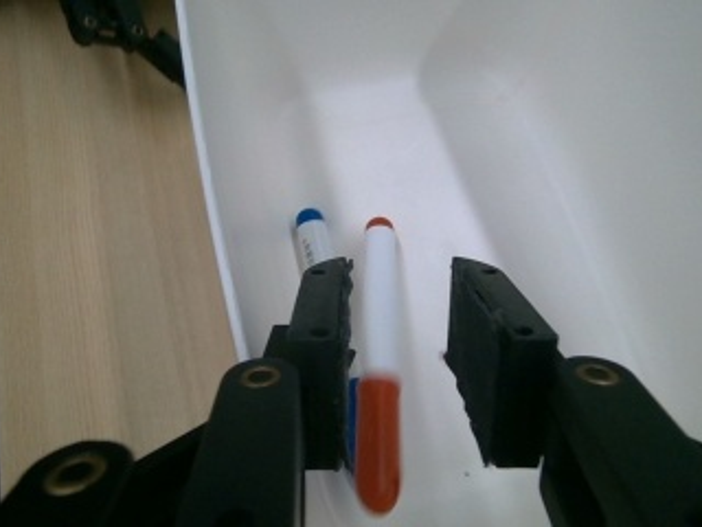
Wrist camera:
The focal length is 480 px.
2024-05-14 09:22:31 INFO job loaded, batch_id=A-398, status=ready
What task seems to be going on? The robot seems to be picking up or putting down a marker in a white container.
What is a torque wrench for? A torque wrench is for tightening a bolt or nut to a set torque.
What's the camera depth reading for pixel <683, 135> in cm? About 19.4 centimetres from the camera.
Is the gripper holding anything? It doesn't seem to be gripping anything, as its jaws are open around a white marker with red ends.
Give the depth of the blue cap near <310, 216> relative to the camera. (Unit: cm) That's 24.0 centimetres.
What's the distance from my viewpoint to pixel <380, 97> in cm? 28.0 centimetres, roughly.
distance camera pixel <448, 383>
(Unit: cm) It's about 22.8 centimetres away.
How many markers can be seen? Two markers can be seen.
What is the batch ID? The batch ID is A-398.
